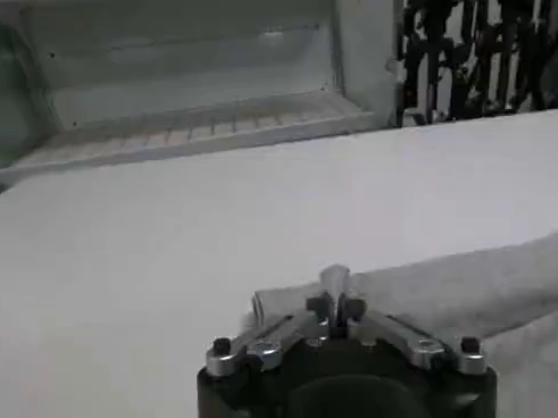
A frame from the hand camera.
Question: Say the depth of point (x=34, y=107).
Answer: Measured from the camera, point (x=34, y=107) is 115.0 centimeters away.

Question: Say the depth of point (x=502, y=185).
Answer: Measured from the camera, point (x=502, y=185) is 38.0 centimeters away.

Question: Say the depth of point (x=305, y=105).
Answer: Measured from the camera, point (x=305, y=105) is 113.3 centimeters away.

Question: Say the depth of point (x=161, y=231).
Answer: Measured from the camera, point (x=161, y=231) is 38.4 centimeters away.

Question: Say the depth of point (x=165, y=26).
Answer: Measured from the camera, point (x=165, y=26) is 114.5 centimeters away.

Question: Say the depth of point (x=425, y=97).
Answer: Measured from the camera, point (x=425, y=97) is 109.5 centimeters away.

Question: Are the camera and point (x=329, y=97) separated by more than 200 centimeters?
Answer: No

